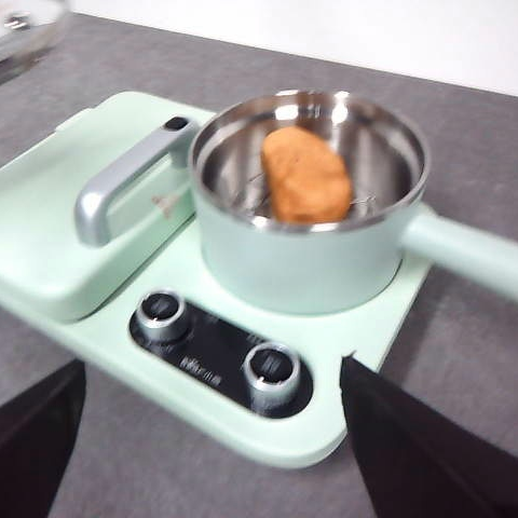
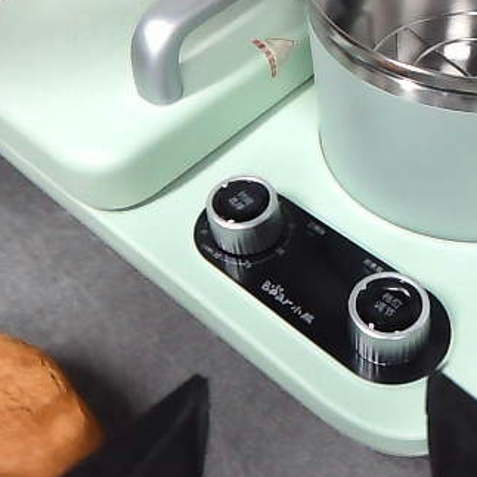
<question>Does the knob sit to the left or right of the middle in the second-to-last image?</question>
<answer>Left.</answer>
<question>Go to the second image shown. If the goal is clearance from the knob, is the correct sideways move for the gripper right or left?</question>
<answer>Left.</answer>
